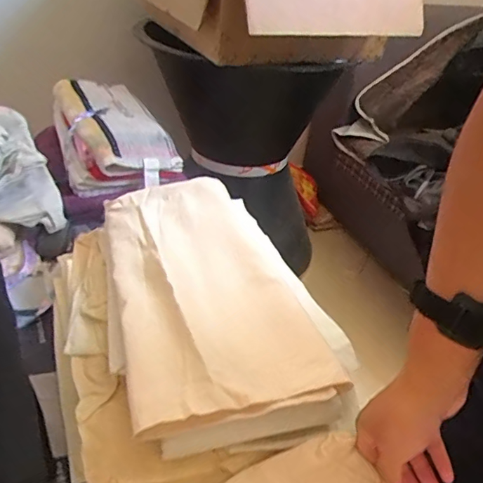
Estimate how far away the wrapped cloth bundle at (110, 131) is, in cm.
95.2
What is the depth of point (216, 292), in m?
0.56
